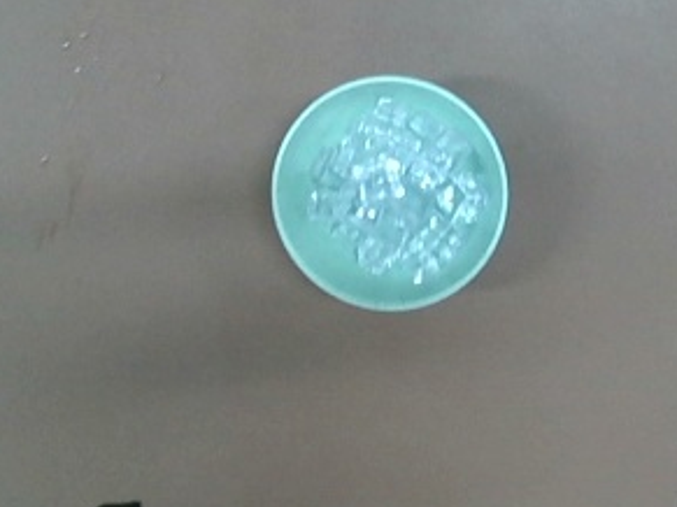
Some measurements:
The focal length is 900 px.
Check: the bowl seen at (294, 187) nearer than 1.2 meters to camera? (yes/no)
yes
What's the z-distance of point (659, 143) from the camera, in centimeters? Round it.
Looks like 53 centimeters.
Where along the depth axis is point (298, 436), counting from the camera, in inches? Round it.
Roughly 24 inches.
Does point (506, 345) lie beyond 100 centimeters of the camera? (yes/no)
no
